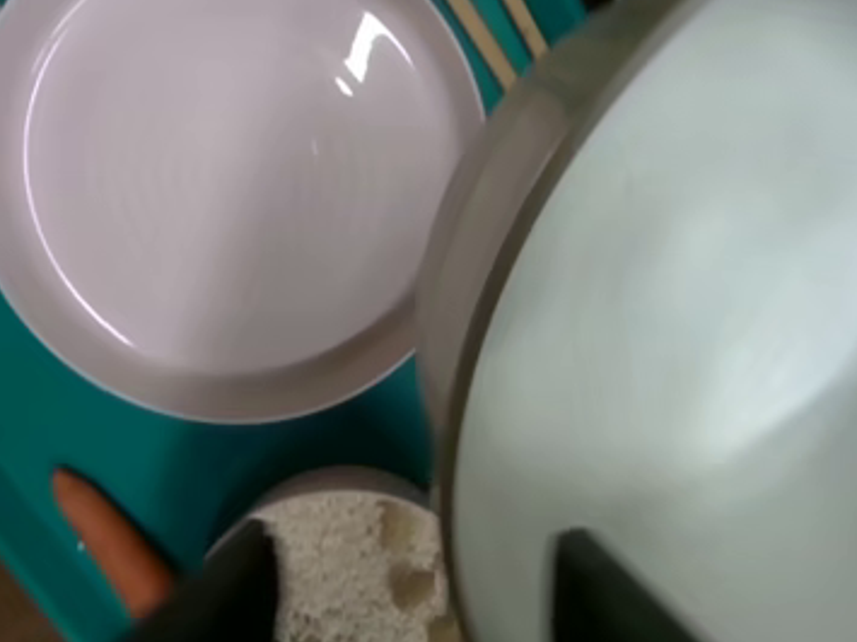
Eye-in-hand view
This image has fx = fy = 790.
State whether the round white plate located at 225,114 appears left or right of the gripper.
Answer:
left
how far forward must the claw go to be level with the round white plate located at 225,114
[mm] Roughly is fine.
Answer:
218
